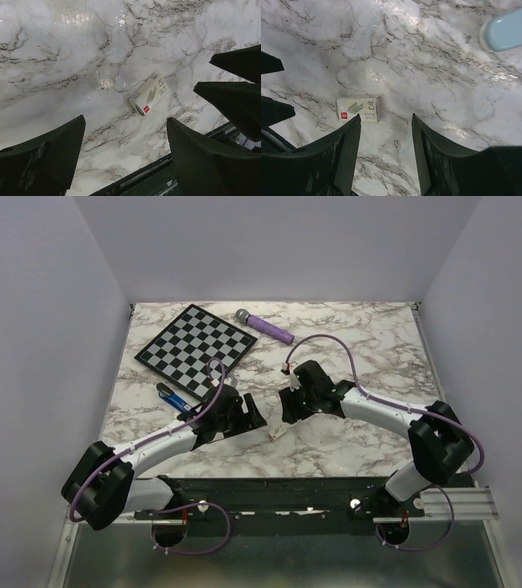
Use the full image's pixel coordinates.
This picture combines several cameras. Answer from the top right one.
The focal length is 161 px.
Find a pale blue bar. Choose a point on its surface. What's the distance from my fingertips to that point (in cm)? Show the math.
Where the fingertips would meet: at (385, 120), depth ≈ 14.9 cm
Pale blue bar: at (501, 30), depth ≈ 12.4 cm
Forward = object depth − fingertip depth = 12.4 − 14.9 = -2.5 cm
Right of the fingertips ≈ 9.1 cm
Down from the fingertips ≈ -7.3 cm
Distance = √(forward² + right² + down²) = √((-2.5)² + 9.1² + (-7.3)²) = 11.9 cm
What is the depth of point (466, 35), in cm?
16.3
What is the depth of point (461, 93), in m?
0.180
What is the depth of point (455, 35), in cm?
16.5
